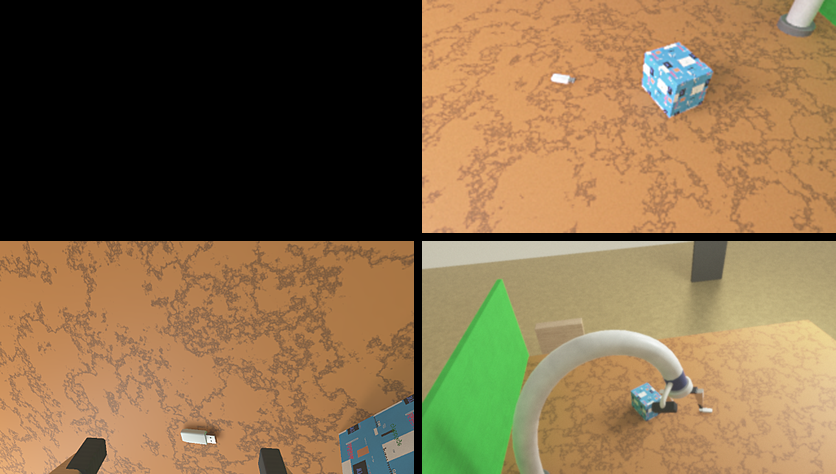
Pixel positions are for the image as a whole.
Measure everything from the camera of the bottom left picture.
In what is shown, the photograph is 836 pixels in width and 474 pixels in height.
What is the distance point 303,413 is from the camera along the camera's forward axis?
0.27 metres

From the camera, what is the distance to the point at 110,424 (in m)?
0.40

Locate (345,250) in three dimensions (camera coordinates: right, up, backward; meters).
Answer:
(0.106, 0.082, -0.201)

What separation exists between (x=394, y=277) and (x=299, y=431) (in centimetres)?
16.8

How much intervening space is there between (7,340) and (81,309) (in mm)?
172

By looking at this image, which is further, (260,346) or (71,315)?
(71,315)

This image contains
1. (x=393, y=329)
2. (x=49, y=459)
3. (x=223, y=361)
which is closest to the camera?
(x=393, y=329)

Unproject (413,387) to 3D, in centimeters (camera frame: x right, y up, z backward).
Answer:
(17.6, -2.6, -22.4)

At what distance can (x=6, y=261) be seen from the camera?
33.3 centimetres

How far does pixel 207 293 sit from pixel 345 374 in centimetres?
14.9

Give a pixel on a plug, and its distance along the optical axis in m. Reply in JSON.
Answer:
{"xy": [198, 436], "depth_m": 0.328}

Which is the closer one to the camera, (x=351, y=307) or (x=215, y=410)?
(x=351, y=307)

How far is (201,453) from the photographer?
35.1cm

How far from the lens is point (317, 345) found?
0.782 ft

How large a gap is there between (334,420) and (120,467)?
0.34 m

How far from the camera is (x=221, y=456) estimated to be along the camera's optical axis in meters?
0.34

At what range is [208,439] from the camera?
327 millimetres

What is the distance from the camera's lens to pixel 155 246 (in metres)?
0.26
